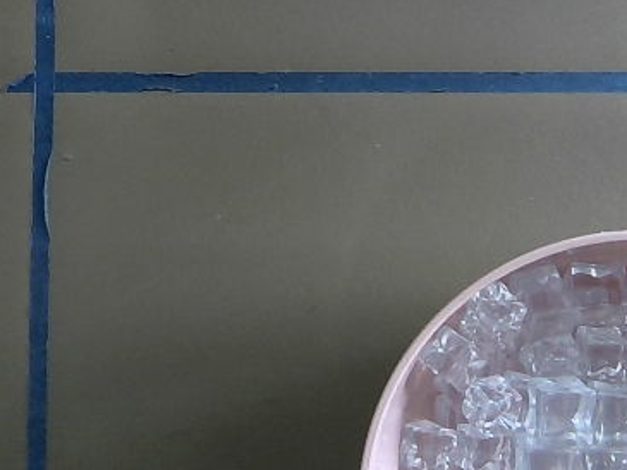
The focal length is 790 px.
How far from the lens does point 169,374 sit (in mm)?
400

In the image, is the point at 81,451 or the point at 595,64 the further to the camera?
the point at 81,451

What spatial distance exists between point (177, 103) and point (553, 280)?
196mm

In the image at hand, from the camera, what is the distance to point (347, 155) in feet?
1.255

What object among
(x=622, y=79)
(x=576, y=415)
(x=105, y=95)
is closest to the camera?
(x=576, y=415)

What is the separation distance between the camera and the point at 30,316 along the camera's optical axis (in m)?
0.404

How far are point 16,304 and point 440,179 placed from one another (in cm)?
21.7

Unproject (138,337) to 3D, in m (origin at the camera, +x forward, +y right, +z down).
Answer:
(0.400, -0.085, 0.049)

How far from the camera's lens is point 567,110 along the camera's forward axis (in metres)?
0.370

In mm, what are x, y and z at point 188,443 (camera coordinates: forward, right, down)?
(401, -61, 101)

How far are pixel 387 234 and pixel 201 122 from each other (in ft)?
0.346

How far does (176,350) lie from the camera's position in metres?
0.398

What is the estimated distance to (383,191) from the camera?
0.382 m

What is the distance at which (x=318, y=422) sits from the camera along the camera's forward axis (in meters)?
0.394

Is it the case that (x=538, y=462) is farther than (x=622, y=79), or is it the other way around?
(x=622, y=79)

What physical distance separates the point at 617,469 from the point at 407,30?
215 millimetres

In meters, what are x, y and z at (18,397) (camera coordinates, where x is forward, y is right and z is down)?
(0.408, -0.145, 0.079)

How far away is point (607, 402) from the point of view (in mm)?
325

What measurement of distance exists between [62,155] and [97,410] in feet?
0.416

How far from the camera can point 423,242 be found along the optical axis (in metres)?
0.382

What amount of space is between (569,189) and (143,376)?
226 millimetres

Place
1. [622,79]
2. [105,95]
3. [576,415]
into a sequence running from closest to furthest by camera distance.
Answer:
[576,415]
[622,79]
[105,95]

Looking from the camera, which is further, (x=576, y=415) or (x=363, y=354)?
(x=363, y=354)
